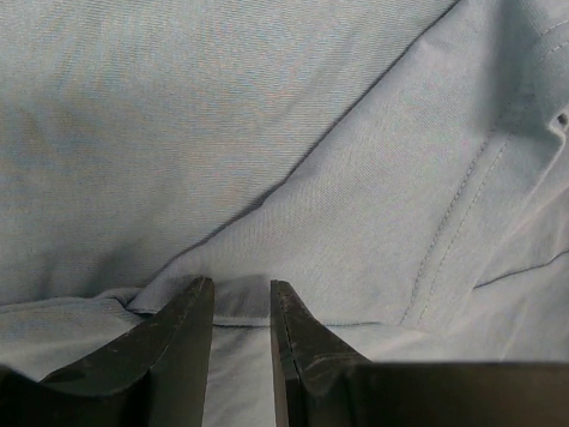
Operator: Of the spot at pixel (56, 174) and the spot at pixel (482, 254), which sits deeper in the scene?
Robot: spot at pixel (482, 254)
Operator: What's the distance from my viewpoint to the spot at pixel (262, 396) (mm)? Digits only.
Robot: 181
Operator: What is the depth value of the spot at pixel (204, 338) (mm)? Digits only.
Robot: 127
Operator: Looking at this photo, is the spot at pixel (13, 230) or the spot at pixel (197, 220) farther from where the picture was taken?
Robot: spot at pixel (197, 220)
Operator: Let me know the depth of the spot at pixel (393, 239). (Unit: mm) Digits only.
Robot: 188
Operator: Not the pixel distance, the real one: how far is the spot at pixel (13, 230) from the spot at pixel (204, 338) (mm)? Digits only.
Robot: 60
